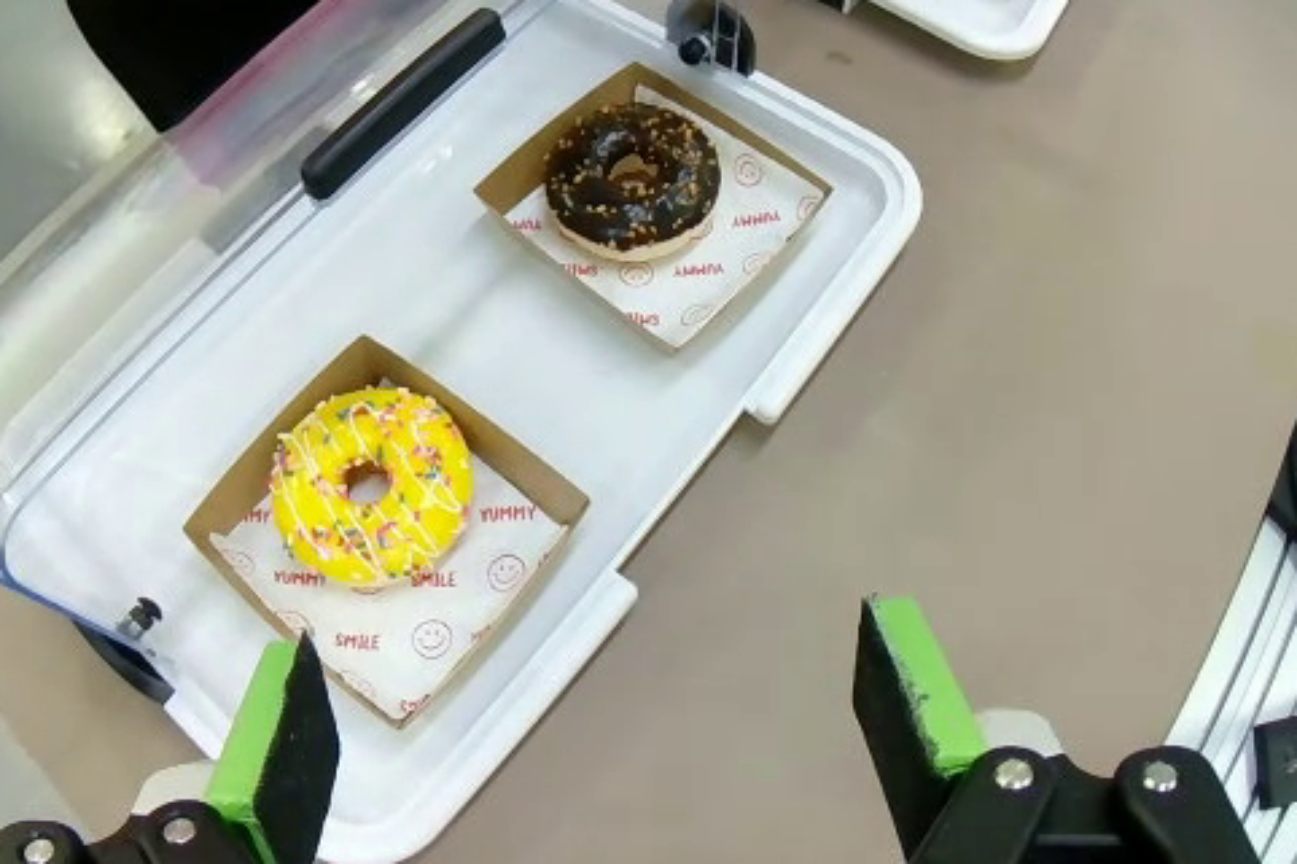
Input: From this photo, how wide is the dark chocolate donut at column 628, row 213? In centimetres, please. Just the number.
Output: 9.3
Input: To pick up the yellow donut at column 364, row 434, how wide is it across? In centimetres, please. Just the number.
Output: 9.1
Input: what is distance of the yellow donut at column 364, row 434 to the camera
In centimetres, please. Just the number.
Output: 43.6
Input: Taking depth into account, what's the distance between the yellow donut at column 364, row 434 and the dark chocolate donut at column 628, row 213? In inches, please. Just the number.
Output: 6.8
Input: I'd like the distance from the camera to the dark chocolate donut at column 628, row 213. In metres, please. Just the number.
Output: 0.489
